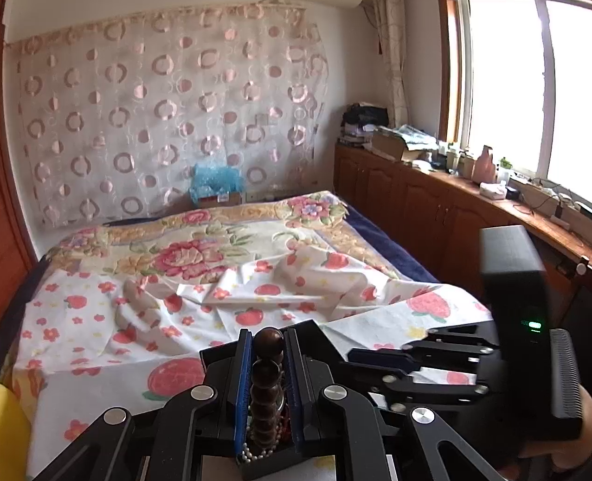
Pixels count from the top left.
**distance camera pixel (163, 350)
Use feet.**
1.9 feet

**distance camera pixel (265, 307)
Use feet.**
2.6 feet

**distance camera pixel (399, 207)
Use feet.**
5.7 feet

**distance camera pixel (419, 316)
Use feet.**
1.3 feet

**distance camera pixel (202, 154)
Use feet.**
6.2 feet

